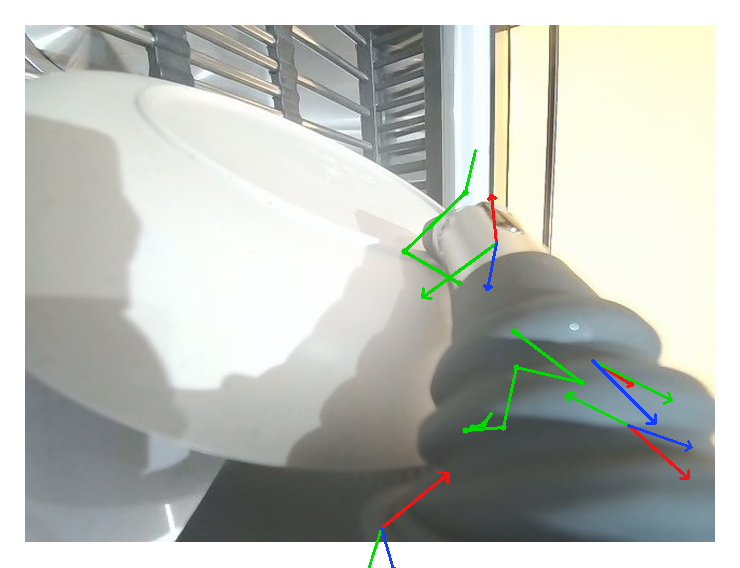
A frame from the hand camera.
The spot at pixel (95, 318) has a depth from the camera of 6.2 cm.
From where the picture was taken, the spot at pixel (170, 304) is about 6.5 cm away.
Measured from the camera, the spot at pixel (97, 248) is 6.5 cm away.
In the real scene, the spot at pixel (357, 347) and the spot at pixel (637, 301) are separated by 45.5 cm, point to point.
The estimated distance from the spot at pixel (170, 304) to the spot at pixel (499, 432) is 6.3 cm.
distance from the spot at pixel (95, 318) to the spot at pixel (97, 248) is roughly 1.4 cm
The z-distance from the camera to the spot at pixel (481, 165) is 27.4 cm.
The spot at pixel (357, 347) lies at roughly 7.5 cm from the camera.
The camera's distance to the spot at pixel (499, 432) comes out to 4.8 cm.
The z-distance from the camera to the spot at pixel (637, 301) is 39.1 cm.
